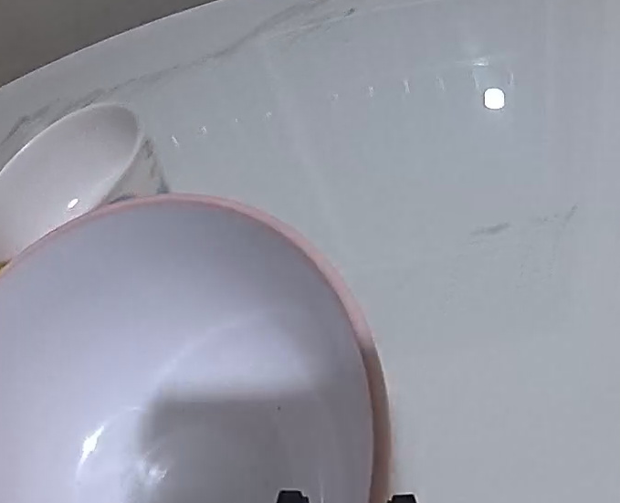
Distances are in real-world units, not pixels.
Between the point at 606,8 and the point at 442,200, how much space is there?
245 millimetres

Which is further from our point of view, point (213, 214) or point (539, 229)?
point (539, 229)

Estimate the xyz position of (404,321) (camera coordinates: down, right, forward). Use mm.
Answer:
(30, 41, 237)

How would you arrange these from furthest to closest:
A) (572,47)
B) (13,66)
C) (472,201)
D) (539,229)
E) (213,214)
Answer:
1. (13,66)
2. (572,47)
3. (472,201)
4. (539,229)
5. (213,214)

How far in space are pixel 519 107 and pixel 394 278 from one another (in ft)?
0.456

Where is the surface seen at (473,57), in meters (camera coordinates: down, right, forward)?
(-0.133, 0.105, 0.348)

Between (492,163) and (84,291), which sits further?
(492,163)

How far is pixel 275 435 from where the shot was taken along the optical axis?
0.542 ft

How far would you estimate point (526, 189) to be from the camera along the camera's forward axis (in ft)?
0.870

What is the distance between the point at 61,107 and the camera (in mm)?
478

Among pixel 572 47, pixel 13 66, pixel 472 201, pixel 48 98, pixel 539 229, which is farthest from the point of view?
pixel 13 66

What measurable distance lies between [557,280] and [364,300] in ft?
0.284

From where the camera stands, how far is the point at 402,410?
212mm

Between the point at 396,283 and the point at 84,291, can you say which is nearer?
the point at 84,291

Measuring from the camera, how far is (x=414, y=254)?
0.258 meters

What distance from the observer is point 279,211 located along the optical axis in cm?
30.0

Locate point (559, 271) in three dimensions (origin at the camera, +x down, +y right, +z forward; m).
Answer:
(0.006, 0.110, 0.231)

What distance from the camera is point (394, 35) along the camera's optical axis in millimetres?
388

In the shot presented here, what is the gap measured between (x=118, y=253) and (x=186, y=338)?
3.6cm

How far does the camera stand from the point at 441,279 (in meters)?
0.245

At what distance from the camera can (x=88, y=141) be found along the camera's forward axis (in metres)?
0.323

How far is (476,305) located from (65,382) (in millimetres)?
167

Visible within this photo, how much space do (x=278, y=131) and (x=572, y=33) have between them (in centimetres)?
21.5
